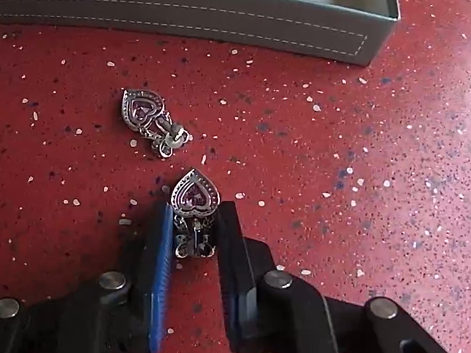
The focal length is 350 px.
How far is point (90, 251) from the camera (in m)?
0.126
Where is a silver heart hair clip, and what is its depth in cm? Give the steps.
Location: (145, 114)
Opposite edges: (137, 132), (165, 108)
Span in pixels = sqrt((165 - 137)^2 + (132 - 108)^2) = 37 px
Actual span ≈ 1.5 cm
Depth = focal length * actual span / span in pixels = 350 * 1.5 / 37 = 14.2 cm
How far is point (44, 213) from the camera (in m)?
0.132
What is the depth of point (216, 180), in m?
0.134
